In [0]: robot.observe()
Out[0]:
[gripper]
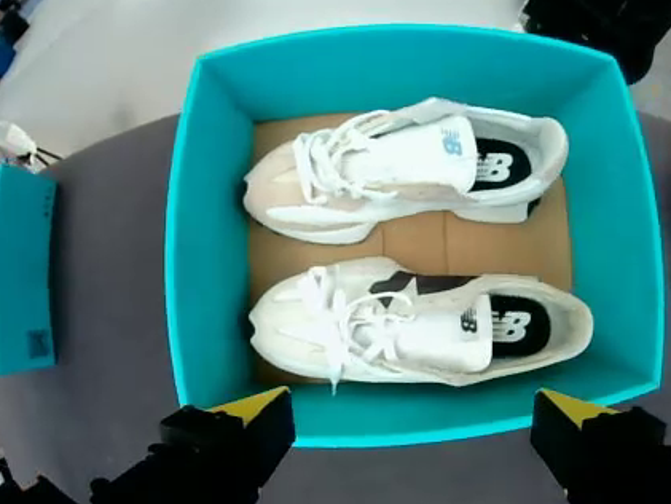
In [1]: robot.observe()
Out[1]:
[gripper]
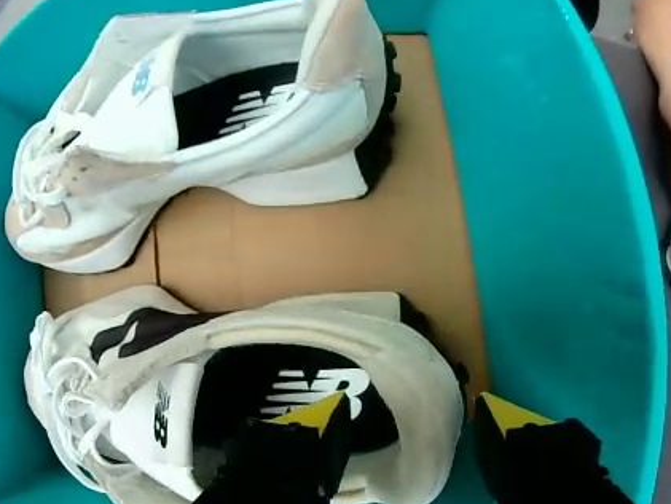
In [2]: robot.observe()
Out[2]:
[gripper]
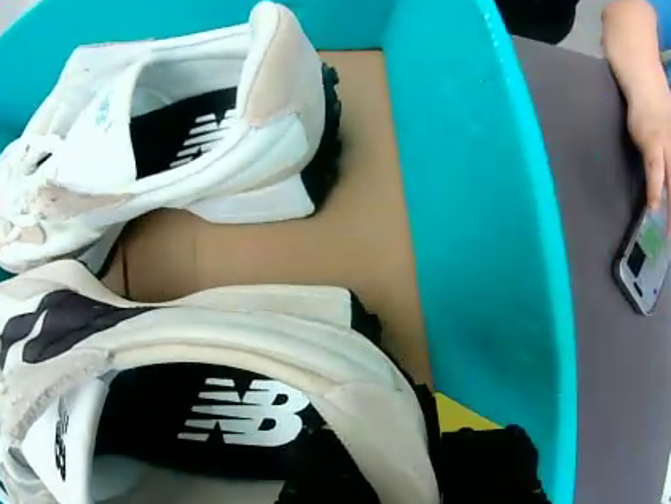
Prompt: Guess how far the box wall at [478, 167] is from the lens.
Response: Somewhere near 117mm.

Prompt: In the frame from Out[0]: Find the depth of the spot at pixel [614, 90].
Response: About 194mm from the camera.

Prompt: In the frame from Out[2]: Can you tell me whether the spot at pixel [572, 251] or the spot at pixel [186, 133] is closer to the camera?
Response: The spot at pixel [186, 133] is the nearer one.

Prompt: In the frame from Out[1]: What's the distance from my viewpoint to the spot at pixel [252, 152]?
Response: Roughly 124mm from the viewpoint.

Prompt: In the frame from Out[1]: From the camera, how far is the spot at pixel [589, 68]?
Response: Depth: 70mm.

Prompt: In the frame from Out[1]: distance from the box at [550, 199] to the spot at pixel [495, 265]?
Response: Approximately 66mm.

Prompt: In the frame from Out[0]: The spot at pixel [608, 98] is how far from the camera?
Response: Estimated at 207mm.

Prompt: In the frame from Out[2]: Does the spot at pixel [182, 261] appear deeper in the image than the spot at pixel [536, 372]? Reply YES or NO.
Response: YES

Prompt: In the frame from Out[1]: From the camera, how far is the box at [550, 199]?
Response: 108mm or so.

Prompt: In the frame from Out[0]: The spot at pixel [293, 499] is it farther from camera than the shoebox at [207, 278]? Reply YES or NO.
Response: YES

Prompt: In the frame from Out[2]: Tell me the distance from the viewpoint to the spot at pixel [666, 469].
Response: Roughly 200mm from the viewpoint.

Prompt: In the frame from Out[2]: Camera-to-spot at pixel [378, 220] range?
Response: It's 219mm away.

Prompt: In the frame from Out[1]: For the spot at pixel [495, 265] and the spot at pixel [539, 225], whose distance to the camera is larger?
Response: Farther: the spot at pixel [495, 265]

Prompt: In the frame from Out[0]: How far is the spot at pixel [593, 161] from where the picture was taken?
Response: Roughly 248mm.

